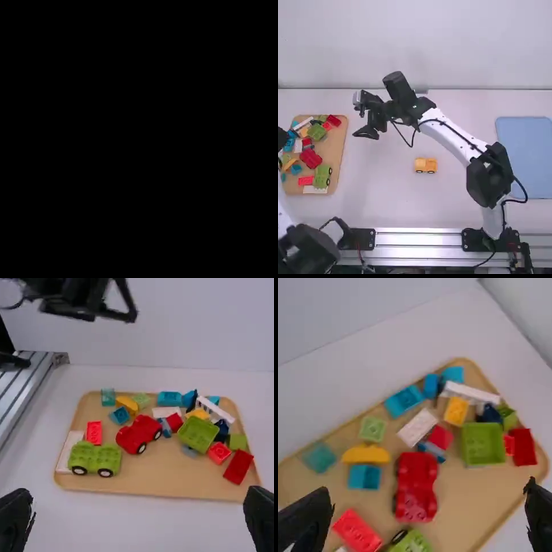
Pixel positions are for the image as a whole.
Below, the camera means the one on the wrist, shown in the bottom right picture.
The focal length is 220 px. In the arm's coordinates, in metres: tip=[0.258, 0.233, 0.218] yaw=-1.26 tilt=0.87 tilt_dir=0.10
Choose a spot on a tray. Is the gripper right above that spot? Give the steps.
Tray: at (472, 498)
Spot straight below the gripper: (387, 504)
Gap right in the image ~ 0.133 m
Gap up in the image ~ 0.009 m
Image right, in the arm's axes = (cos(yaw), sin(yaw)) = (cos(-1.26), sin(-1.26)) = (0.306, -0.952)
Image up, in the arm's axes = (-sin(yaw), cos(yaw)) = (0.952, 0.306)
Move = gap right * image right + gap up * image up = 0.133 * (0.306, -0.952) + 0.009 * (0.952, 0.306) = (0.049, -0.124) m
New position = tip + move = (0.258, 0.233) + (0.049, -0.124) = (0.307, 0.109) m
Length of the move = sqrt(0.049**2 + (-0.124)**2) = 0.133 m
Lined up (within 0.02 m)? 0.133 >= 0.02, so no
